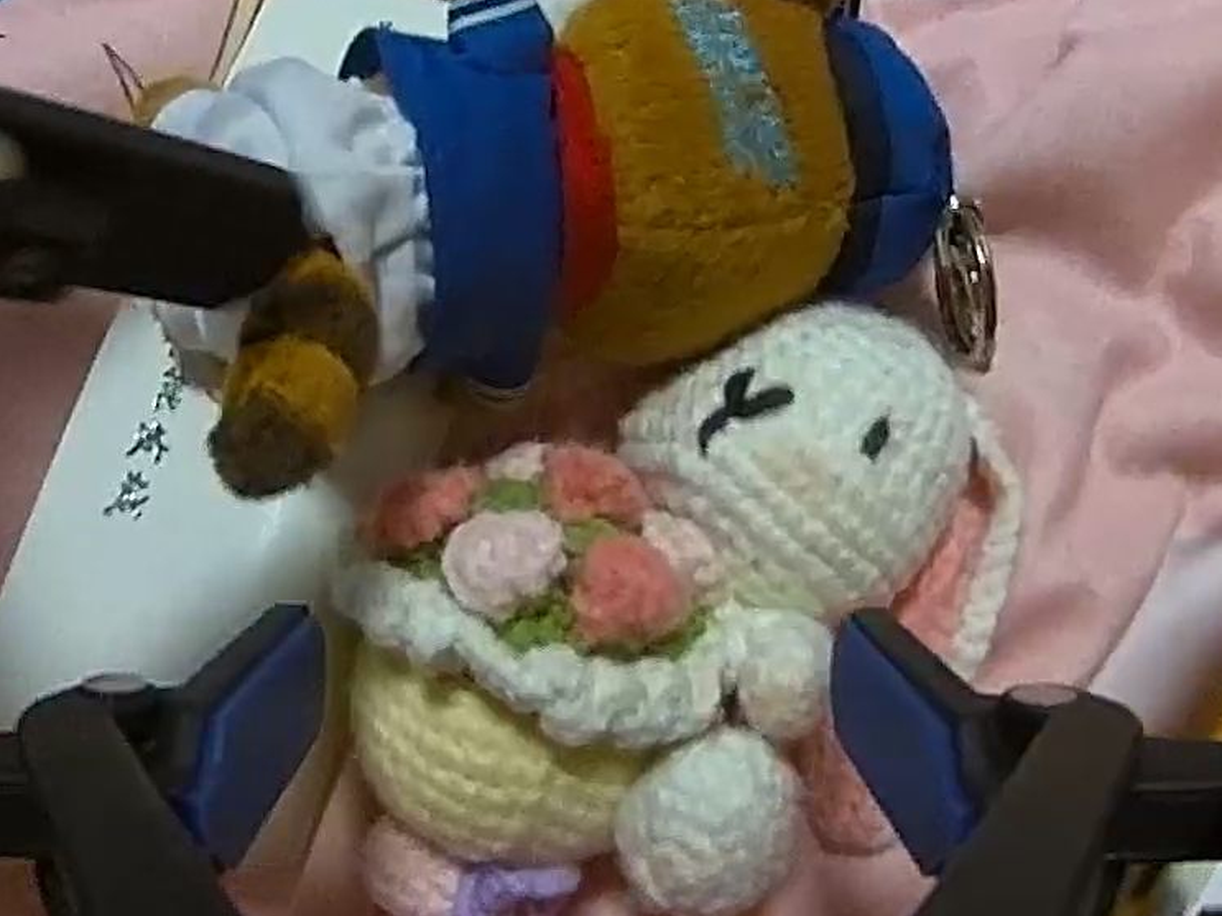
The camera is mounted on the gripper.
As a diptych made by cutting this image in two, which panel shows the crochet bunny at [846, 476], left or right? -> Right
Measured horizontally, which side edge of the photo is a shorter distance from the crochet bunny: left or right? -> Right
